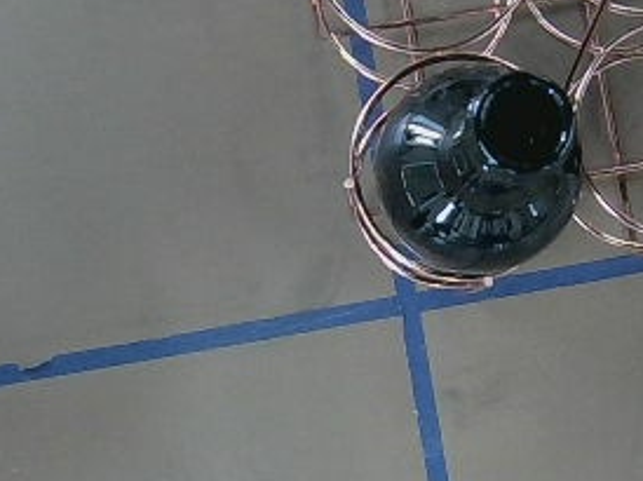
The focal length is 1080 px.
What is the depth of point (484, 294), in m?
0.532
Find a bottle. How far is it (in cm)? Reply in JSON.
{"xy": [477, 160], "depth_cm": 28.0}
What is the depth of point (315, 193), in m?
0.528
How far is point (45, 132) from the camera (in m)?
0.523
